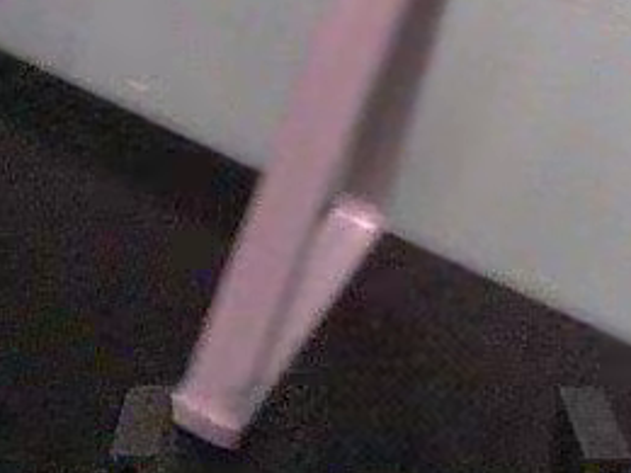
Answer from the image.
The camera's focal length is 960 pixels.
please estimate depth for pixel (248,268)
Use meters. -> 0.322 m
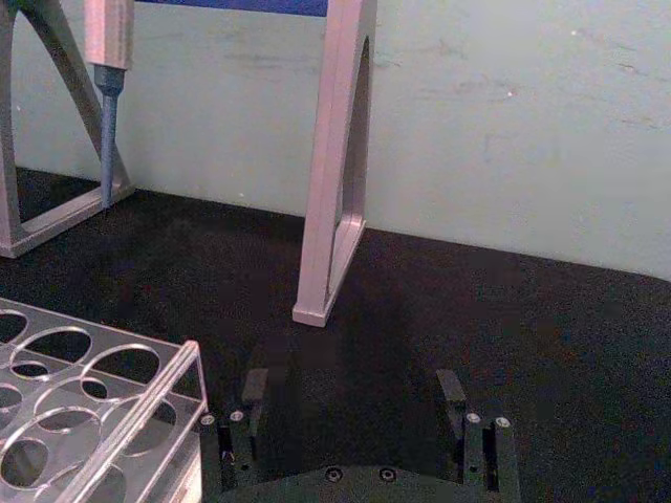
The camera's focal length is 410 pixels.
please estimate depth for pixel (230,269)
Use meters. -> 0.367 m
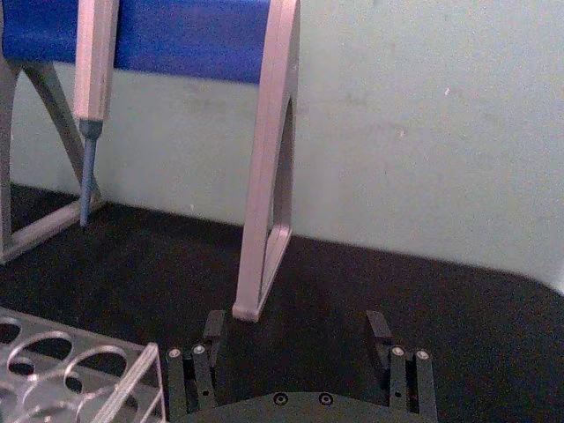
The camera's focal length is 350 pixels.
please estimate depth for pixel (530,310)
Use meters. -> 0.374 m
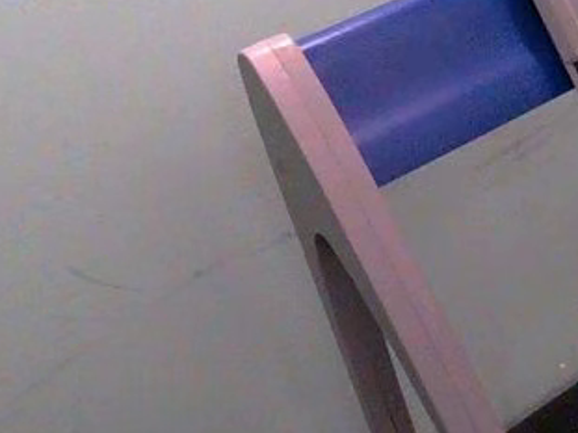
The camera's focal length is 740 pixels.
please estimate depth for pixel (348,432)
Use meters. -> 0.491 m
